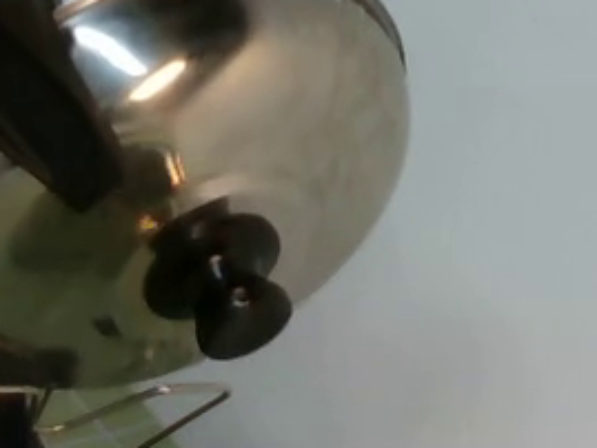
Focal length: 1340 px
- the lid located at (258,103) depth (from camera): 17.3 inches
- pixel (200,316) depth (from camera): 17.7 inches
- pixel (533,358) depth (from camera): 25.6 inches
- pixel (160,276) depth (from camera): 17.9 inches
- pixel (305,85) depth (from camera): 17.6 inches
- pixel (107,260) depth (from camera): 17.8 inches
